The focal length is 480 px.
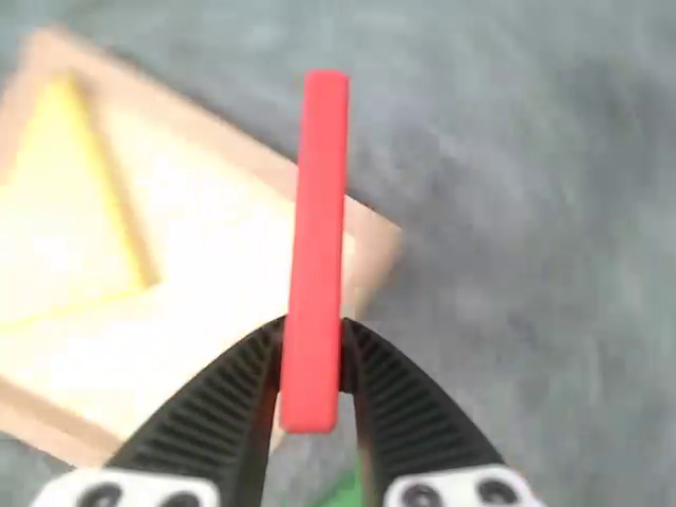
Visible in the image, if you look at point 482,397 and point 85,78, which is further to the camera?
point 482,397

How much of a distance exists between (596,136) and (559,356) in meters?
0.08

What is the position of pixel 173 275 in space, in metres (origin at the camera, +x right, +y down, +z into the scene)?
(-0.053, 0.009, 0.161)

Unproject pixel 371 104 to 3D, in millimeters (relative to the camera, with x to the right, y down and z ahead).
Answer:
(13, -49, 162)

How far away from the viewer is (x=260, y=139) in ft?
0.53

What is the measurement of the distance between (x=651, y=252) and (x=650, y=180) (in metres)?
0.03

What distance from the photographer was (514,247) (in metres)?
0.17

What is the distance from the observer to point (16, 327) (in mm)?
156

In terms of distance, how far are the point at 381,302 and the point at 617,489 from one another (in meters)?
0.12

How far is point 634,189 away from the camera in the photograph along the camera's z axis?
17.6 cm

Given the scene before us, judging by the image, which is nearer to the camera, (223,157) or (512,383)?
(223,157)

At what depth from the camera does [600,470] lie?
19.0cm

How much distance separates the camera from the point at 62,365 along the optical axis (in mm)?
160

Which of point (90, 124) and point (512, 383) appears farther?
point (512, 383)

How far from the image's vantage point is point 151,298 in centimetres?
16.1

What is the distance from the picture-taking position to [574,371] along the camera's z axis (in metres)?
0.18

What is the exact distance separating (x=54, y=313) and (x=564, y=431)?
0.620ft

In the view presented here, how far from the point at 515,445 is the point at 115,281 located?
15.7 cm

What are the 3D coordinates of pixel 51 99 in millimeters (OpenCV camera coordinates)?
(-84, -44, 144)

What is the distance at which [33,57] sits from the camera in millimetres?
147
